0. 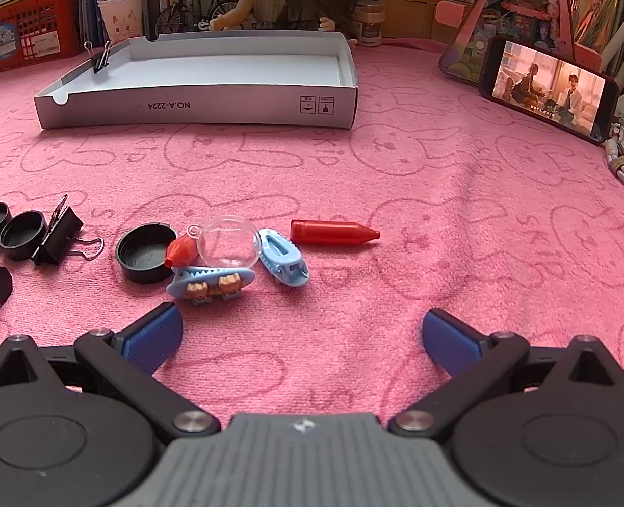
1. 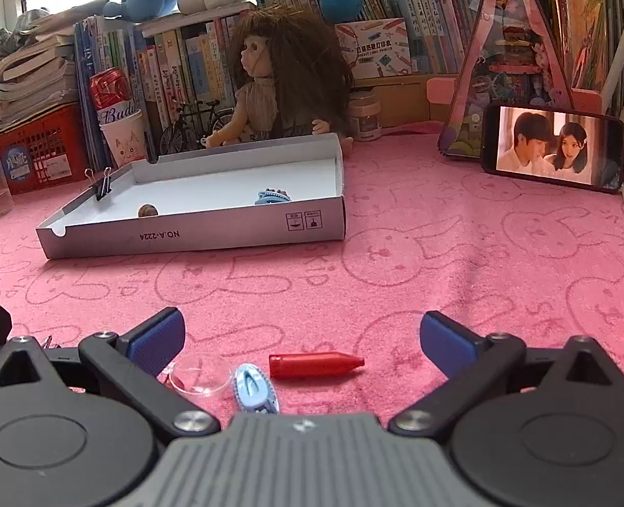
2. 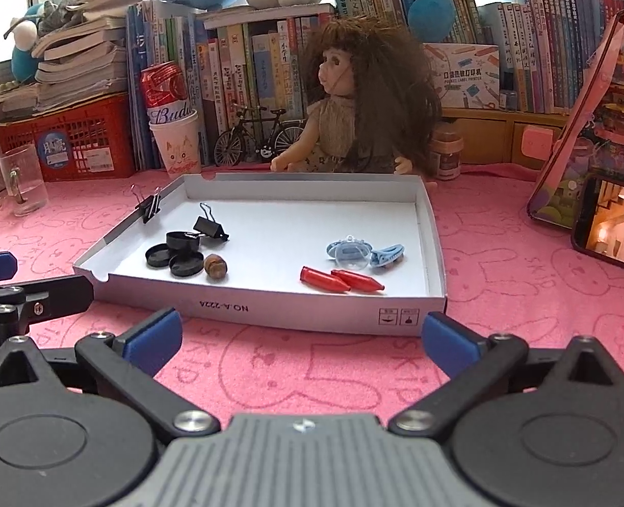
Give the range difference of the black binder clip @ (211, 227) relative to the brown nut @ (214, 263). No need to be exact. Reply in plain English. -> Close to 54 mm.
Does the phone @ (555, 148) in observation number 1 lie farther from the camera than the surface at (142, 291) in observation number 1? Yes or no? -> yes
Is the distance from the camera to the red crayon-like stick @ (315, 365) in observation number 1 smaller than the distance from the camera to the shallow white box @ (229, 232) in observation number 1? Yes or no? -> yes
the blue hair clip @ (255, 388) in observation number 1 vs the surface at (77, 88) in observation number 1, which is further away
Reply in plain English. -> It's the surface at (77, 88) in observation number 1.
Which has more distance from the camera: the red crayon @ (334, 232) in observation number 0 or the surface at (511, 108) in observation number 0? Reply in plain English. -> the surface at (511, 108) in observation number 0
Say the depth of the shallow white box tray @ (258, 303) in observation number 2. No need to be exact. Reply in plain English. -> Roughly 256 mm.
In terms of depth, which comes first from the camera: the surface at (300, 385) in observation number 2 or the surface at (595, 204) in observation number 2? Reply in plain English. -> The surface at (300, 385) in observation number 2 is nearer.
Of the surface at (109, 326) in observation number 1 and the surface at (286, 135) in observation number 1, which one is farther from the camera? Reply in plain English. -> The surface at (286, 135) in observation number 1, it's more distant.
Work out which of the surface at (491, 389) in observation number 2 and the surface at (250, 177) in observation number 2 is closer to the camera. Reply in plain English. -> The surface at (491, 389) in observation number 2 sits closer.
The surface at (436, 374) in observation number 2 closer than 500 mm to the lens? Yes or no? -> yes
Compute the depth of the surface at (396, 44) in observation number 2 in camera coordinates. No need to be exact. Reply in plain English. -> Roughly 384 mm.
